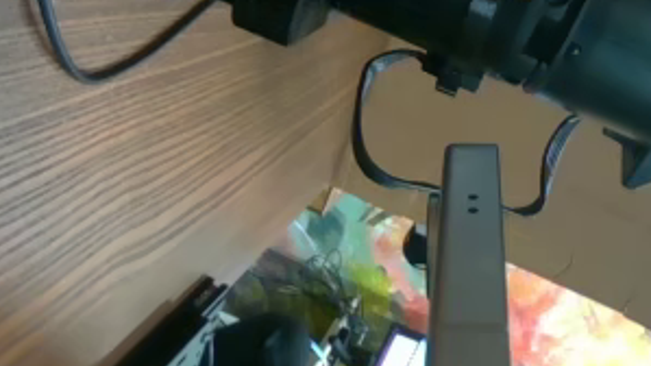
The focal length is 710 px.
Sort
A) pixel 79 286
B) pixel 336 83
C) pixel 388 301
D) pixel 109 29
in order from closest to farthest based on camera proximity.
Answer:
pixel 109 29, pixel 79 286, pixel 336 83, pixel 388 301

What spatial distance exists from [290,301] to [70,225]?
7.042 ft

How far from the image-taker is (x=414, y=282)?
8.241 ft

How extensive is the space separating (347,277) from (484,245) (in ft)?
8.228

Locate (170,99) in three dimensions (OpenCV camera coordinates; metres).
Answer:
(-0.078, -0.042, 0.396)

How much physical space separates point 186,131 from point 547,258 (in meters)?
0.619

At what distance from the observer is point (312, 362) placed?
2094mm

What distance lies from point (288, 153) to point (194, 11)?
1.013 feet

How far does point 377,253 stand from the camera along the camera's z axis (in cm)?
252.5

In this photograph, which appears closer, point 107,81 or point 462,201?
point 462,201

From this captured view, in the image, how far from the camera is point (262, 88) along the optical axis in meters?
0.520

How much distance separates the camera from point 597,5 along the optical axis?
0.528 ft

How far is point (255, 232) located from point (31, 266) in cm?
36.8

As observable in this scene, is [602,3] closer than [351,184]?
Yes

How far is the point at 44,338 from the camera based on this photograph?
38.3cm

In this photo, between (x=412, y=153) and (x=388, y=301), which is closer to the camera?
(x=412, y=153)

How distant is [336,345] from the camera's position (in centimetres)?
228.2

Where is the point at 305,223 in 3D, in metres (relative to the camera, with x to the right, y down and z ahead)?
(-0.060, 0.147, 2.581)

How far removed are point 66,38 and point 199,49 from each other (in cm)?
11.6

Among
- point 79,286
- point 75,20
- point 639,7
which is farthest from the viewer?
point 79,286

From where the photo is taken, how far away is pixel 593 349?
243.0cm

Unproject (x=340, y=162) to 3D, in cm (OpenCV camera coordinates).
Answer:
(2.4, -2.6, 96.0)

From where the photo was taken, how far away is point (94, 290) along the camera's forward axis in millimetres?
413
